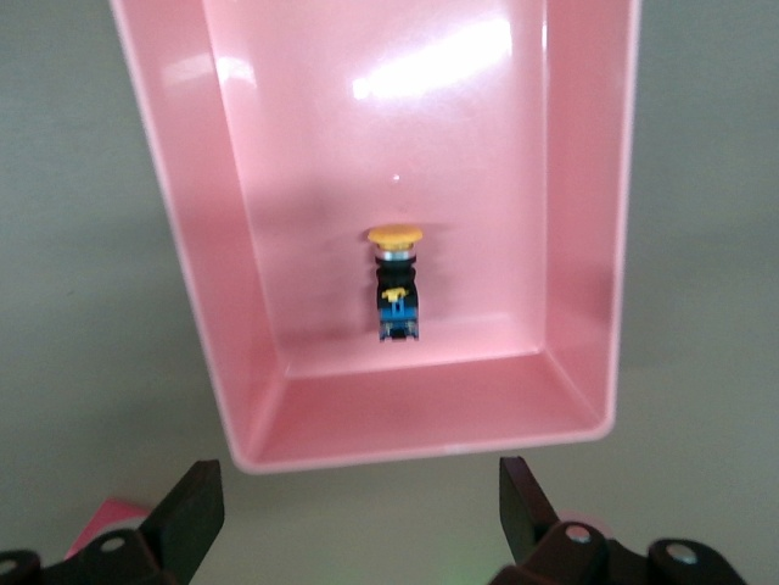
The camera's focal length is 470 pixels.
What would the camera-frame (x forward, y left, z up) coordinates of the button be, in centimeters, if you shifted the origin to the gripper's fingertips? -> (17.0, -1.1, 6.7)
